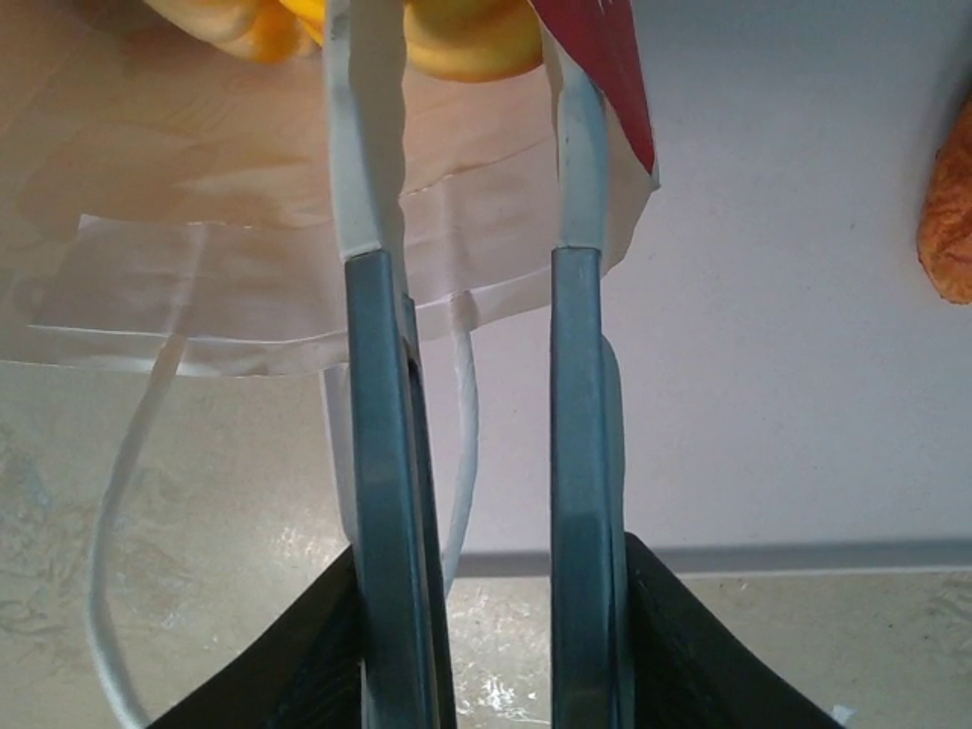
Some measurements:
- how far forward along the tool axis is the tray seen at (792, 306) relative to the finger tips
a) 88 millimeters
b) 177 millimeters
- b) 177 millimeters
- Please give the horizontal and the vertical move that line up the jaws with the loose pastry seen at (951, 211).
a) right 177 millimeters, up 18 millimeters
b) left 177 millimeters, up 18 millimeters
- a) right 177 millimeters, up 18 millimeters
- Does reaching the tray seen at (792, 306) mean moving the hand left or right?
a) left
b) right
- b) right
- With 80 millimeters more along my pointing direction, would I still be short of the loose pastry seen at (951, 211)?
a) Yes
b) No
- a) Yes
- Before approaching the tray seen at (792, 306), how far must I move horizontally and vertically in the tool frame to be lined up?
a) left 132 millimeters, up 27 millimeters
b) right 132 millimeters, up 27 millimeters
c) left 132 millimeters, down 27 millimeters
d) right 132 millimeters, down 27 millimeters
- d) right 132 millimeters, down 27 millimeters
